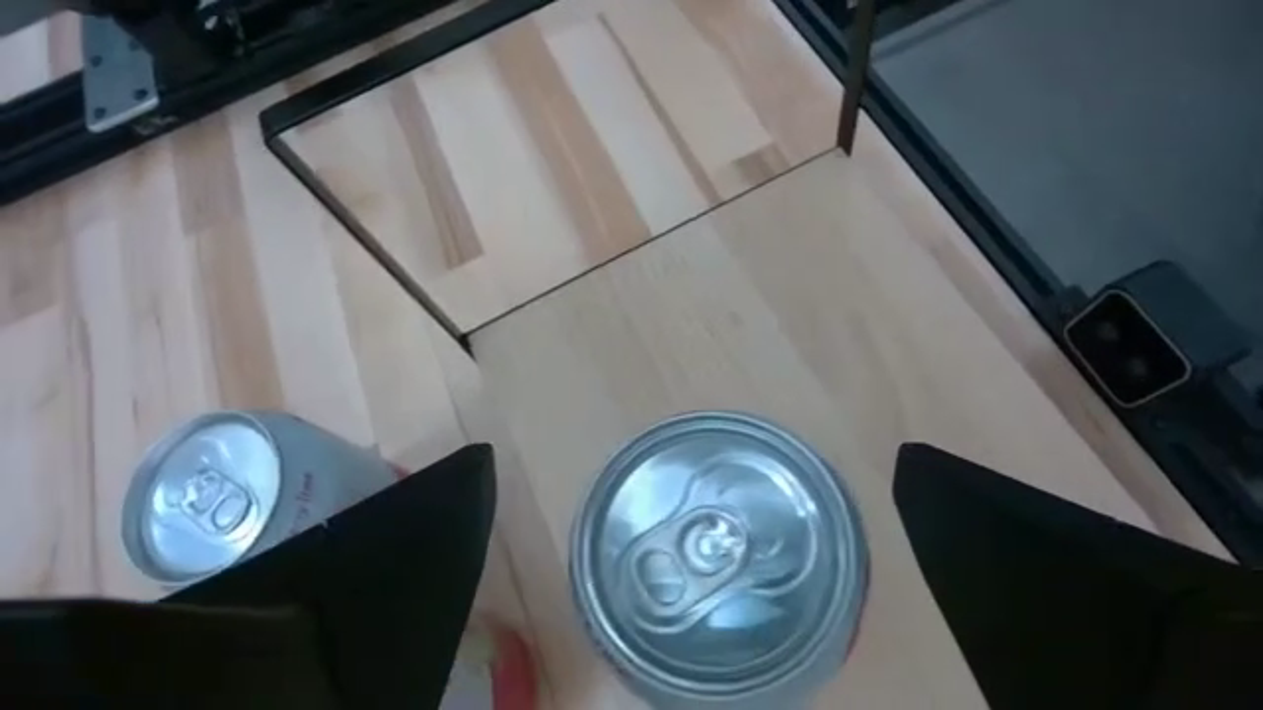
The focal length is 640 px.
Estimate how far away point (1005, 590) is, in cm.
7.9
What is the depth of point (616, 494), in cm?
13.9
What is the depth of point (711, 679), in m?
0.122
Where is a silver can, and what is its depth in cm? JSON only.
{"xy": [717, 535], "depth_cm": 13.1}
